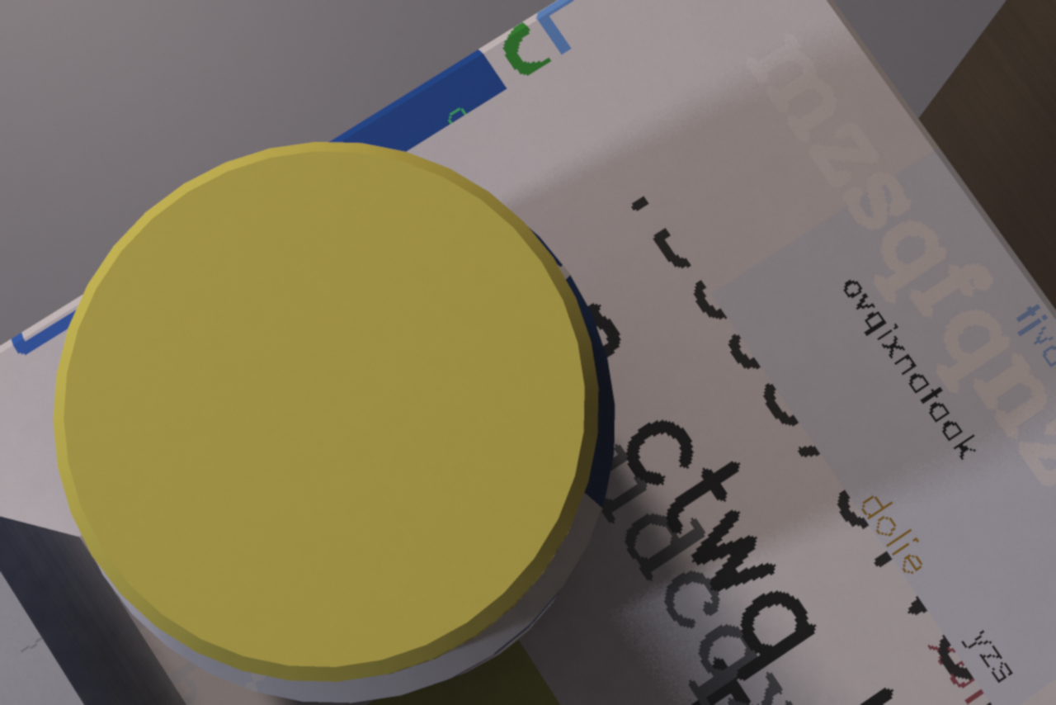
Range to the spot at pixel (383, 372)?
It's roughly 9.3 inches from the lens.
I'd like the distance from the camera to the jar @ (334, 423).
Around 9.3 inches.
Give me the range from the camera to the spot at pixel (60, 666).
That's 10.5 inches.
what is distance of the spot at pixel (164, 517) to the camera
Roughly 9.2 inches.
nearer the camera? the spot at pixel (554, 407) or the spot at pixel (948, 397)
It's the spot at pixel (554, 407).
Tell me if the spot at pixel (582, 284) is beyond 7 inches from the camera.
yes
